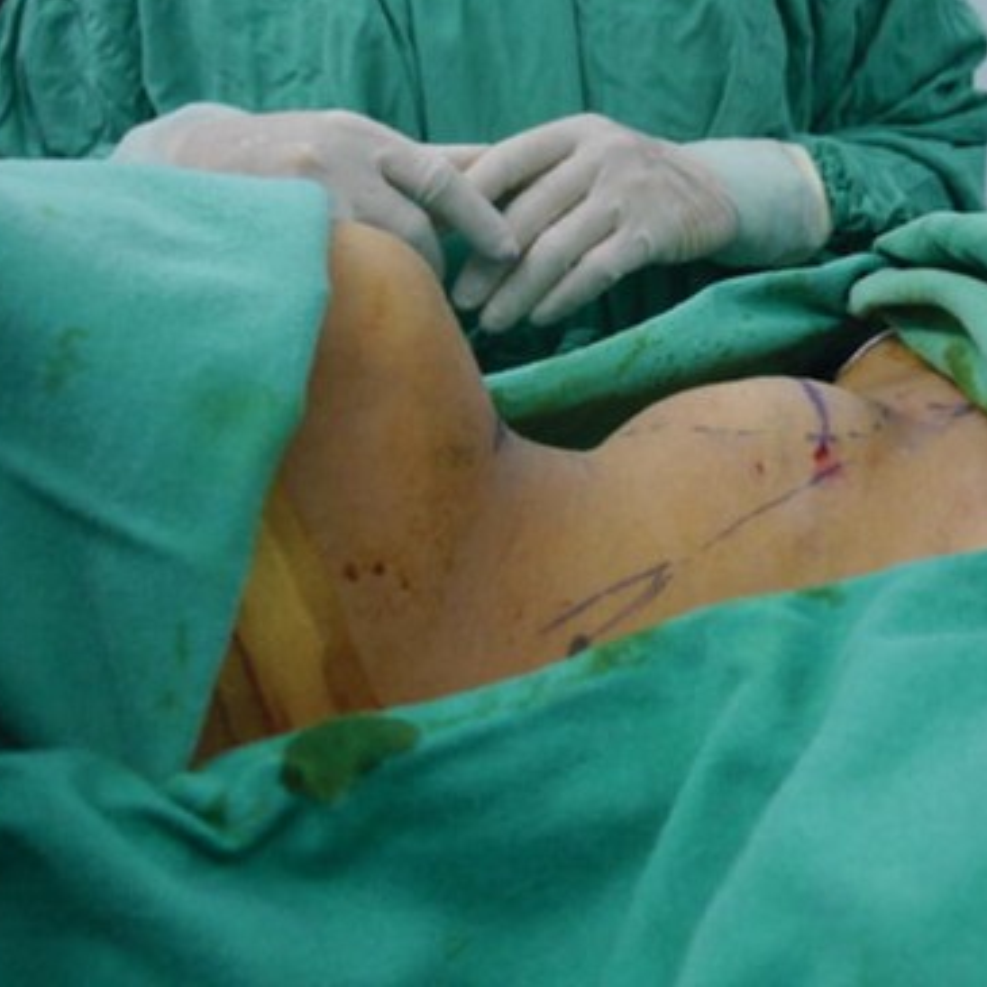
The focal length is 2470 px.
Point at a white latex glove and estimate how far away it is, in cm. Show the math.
Pixel: (333, 163)
Opposite edges: (133, 131), (507, 223)
Size in the image = √((507 − 133)² + (223 − 131)²) = 385 px
True size ≈ 17.3 cm
Distance from the camera = focal length × true size ÷ size in the image = 2470 × 17.3 ÷ 385 = 111.0 cm
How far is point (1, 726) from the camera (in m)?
0.788
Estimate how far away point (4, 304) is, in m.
0.800
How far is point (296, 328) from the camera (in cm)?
82.8
